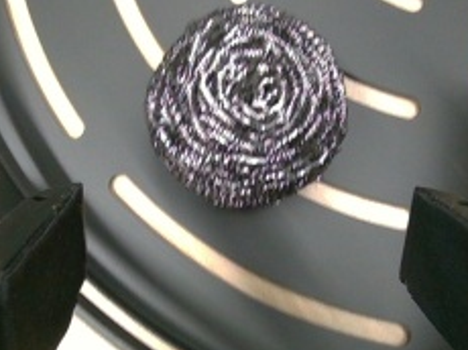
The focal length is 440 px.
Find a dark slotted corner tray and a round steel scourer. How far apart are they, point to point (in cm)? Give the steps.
Dark slotted corner tray: at (304, 251), depth ~ 15.9 cm
Round steel scourer: at (247, 110), depth ~ 12.5 cm
Offset across the image ~ 5.1 cm
Depth offset = 15.9 - 12.5 = 3.4 cm
Distance = sqrt(offset across the image**2 + depth offset**2) = sqrt(5.1**2 + 3.4**2) = 6.1 cm
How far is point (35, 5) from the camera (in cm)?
17.3
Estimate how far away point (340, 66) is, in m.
0.17
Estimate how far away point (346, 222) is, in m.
0.16
